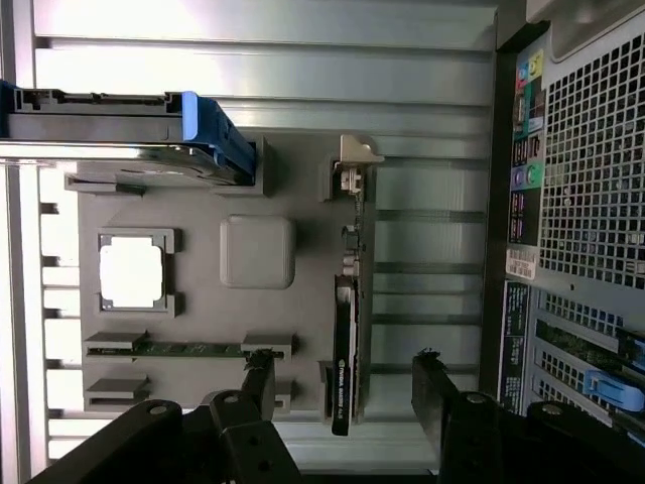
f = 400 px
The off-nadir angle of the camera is 4 degrees.
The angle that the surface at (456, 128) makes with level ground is 0 degrees.
